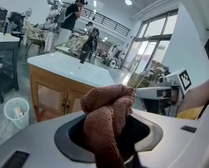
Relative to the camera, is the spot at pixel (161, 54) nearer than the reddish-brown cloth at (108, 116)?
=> no
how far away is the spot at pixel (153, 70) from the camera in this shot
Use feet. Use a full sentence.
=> From the viewpoint of this photo, the spot at pixel (153, 70) is 6.4 ft away.
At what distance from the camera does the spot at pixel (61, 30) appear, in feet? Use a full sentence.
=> The distance from the camera to the spot at pixel (61, 30) is 3.8 ft.
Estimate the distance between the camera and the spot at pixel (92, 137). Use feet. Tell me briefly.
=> The spot at pixel (92, 137) sits 0.2 ft from the camera.
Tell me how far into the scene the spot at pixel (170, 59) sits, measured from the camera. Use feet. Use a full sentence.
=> From the viewpoint of this photo, the spot at pixel (170, 59) is 5.8 ft away.
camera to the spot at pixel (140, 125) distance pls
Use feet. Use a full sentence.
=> The spot at pixel (140, 125) lies at roughly 0.2 ft from the camera.
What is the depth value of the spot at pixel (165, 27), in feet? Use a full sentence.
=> The camera is separated from the spot at pixel (165, 27) by 7.4 ft.
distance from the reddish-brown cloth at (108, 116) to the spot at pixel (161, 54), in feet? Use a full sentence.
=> Measured point to point, the reddish-brown cloth at (108, 116) and the spot at pixel (161, 54) are 12.2 ft apart.
